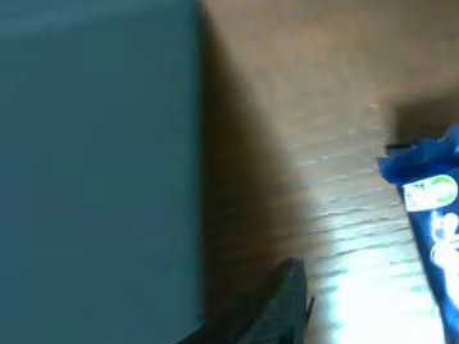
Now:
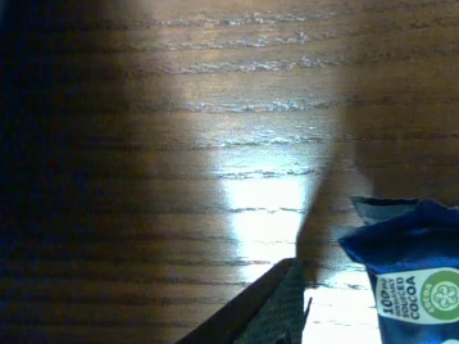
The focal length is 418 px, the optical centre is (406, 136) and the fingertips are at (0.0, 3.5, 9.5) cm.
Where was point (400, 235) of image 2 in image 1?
[413, 165]
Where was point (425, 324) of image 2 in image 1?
[433, 208]
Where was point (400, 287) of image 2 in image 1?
[417, 190]
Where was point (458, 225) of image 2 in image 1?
[442, 153]
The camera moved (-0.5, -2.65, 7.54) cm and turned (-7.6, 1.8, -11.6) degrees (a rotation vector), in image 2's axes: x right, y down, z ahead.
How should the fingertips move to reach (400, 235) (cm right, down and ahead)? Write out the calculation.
Match in image 1: (413, 165)
Lens distortion: small
With the camera's turn undone = (413, 165) rotated by (7.6, -1.8, 11.6) degrees = (400, 109)
Disparity in y = 109 − 235 = -126 px
Pixels from centre = 109 − 136 = -27 px
Depth = (focal length × move down − pixels from centre × move ahead) ÷ disparity = (418 × (-2.65) − (-27) × 7.54) ÷ (-126) = (-1107.7 − (-203.58)) ÷ (-126) = -904.12 ÷ (-126) = 7.2 cm
Right of the camera = (x − centre x) × depth ÷ focal length = (400 − 406) × 7.2 ÷ 418 = -0.1 cm
Down from the camera = (y − centre y) × depth ÷ focal length = (235 − 136) × 7.2 ÷ 418 = 1.7 cm
Offset = (right, down, depth) − fingertips = (-0.1, 1.7, 7.2) − (0.0, 3.5, 9.5) = (-0.1, -1.8, -2.3) cm
Between the fingers? no
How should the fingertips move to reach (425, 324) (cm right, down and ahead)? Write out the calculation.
Match in image 1: (433, 208)
Lens distortion: small
With the camera's turn undone = (433, 208) rotated by (7.6, -1.8, 11.6) degrees = (410, 155)
Disparity in y = 155 − 324 = -169 px
Pixels from centre = 155 − 136 = 19 px
Depth = (focal length × move down − pixels from centre × move ahead) ÷ disparity = (418 × (-2.65) − 19 × 7.54) ÷ (-169) = (-1107.7 − 143.26) ÷ (-169) = -1250.96 ÷ (-169) = 7.4 cm
Right of the camera = (x − centre x) × depth ÷ focal length = (425 − 406) × 7.4 ÷ 418 = 0.3 cm
Down from the camera = (y − centre y) × depth ÷ focal length = (324 − 136) × 7.4 ÷ 418 = 3.3 cm
Offset = (right, down, depth) − fingertips = (0.3, 3.3, 7.4) − (0.0, 3.5, 9.5) = (0.3, -0.2, -2.1) cm
Between the fingers? yes
